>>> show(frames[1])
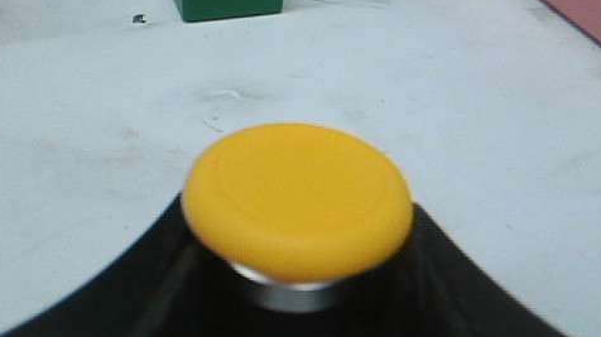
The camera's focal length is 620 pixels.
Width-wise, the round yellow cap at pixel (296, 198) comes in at 0.039 metres.
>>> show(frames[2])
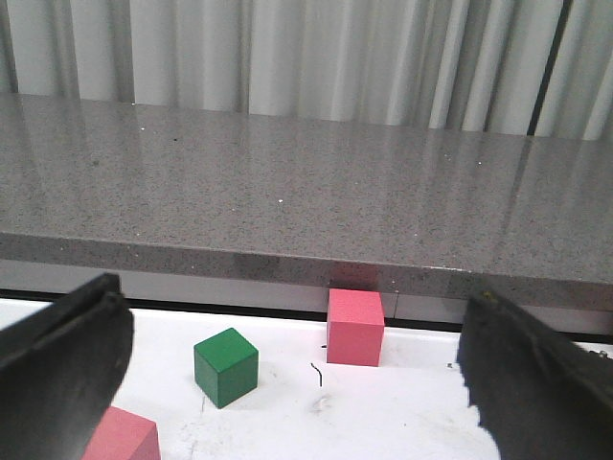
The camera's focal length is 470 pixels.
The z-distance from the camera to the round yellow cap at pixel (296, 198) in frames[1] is 0.102 metres.
